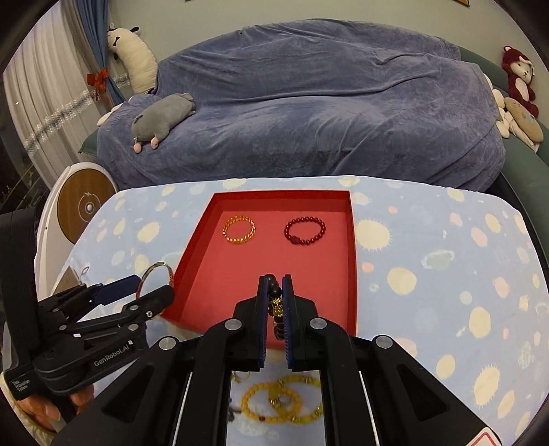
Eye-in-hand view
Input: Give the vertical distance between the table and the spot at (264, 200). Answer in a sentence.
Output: It's 2.7 centimeters up.
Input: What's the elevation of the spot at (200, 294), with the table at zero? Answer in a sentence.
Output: It's 0.0 centimeters up.
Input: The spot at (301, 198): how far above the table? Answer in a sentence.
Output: It's 3.2 centimeters up.
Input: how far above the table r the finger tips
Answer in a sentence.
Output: The drop is 15.2 centimeters.
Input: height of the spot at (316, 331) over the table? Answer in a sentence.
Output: Its height is 19.6 centimeters.
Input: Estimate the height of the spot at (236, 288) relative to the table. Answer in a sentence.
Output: It's 0.0 centimeters up.
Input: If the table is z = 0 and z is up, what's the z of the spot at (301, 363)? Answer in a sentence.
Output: Its height is 19.8 centimeters.
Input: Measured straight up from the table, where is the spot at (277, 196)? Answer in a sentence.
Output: It's 3.6 centimeters up.
